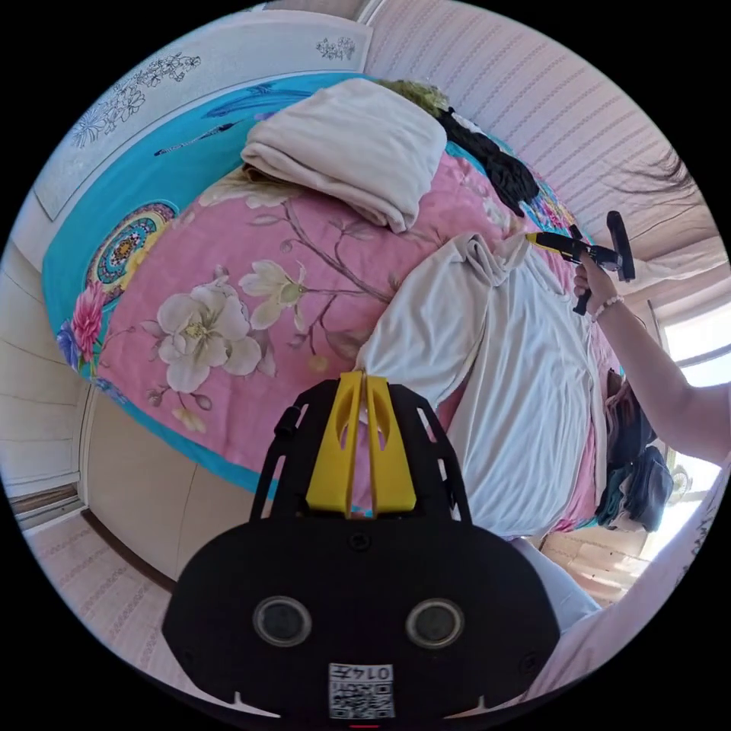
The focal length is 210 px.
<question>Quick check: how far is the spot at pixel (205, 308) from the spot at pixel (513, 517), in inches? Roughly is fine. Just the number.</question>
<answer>25</answer>
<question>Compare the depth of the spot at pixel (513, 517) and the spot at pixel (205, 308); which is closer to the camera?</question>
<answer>spot at pixel (205, 308)</answer>
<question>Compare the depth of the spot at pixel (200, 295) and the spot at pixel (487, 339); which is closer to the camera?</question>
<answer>spot at pixel (200, 295)</answer>
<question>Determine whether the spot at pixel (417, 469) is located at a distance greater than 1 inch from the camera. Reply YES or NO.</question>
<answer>YES</answer>
